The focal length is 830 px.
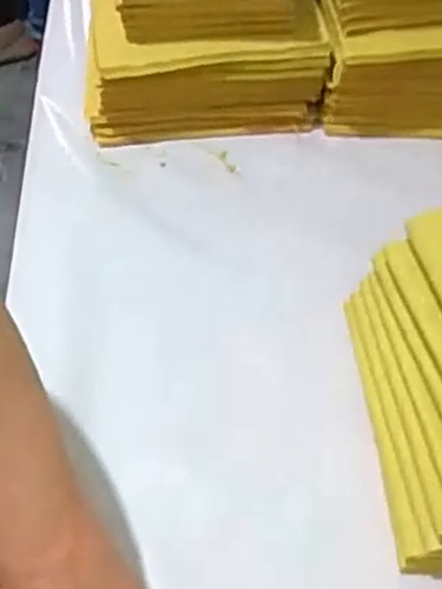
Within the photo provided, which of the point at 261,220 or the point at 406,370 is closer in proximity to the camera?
the point at 406,370

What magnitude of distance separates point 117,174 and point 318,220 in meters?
0.15

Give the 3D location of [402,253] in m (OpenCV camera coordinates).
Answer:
(0.097, -0.023, 0.459)

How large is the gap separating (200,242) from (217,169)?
64 mm

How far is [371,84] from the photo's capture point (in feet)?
1.93

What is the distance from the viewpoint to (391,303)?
0.47 m

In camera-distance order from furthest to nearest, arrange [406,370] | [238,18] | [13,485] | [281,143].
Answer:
1. [281,143]
2. [238,18]
3. [406,370]
4. [13,485]

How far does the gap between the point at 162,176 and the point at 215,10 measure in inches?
4.73

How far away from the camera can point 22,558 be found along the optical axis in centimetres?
30.7

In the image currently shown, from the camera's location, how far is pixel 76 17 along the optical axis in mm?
792

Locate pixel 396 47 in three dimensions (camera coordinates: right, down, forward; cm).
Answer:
(11.8, -16.9, 57.1)

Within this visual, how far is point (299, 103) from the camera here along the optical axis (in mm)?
600

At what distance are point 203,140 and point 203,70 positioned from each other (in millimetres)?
58

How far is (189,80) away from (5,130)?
1432 mm

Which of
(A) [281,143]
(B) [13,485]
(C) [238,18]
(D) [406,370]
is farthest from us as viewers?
(A) [281,143]

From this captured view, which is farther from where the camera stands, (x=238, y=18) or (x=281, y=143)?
(x=281, y=143)

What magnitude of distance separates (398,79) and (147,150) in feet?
0.60

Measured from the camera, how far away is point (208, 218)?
56.6cm

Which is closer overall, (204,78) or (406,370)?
(406,370)

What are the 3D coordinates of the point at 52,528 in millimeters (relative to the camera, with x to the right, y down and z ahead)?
(-64, 88, 311)

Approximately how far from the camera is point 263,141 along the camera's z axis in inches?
24.25

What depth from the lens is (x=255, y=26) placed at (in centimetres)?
56.4

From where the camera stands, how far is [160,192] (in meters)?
0.58
